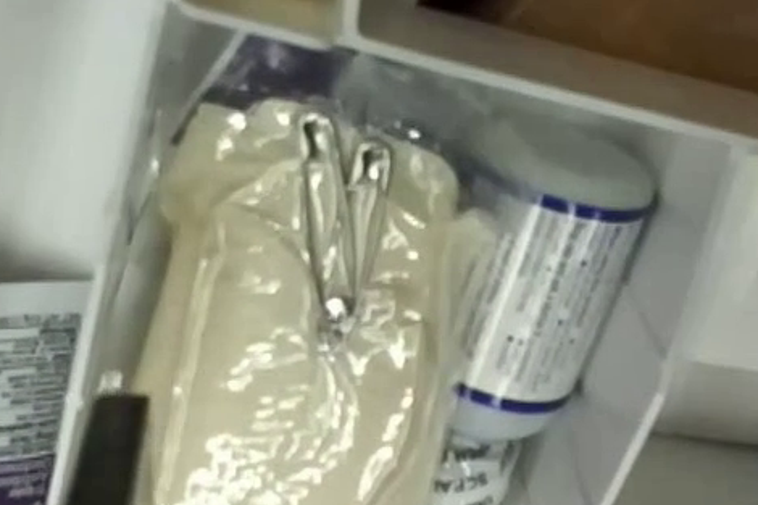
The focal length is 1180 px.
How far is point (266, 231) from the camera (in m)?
0.195
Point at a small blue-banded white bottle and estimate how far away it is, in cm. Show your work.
Pixel: (571, 186)
Edges: (546, 425), (565, 122)
Span in the image = sqrt((565 - 546)**2 + (425 - 122)**2) = 304 px
Real span ~ 5.4 cm
Depth = focal length * real span / span in the image = 1180 * 5.4 / 304 = 21.0 cm
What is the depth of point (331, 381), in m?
0.200
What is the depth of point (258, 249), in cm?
19.5
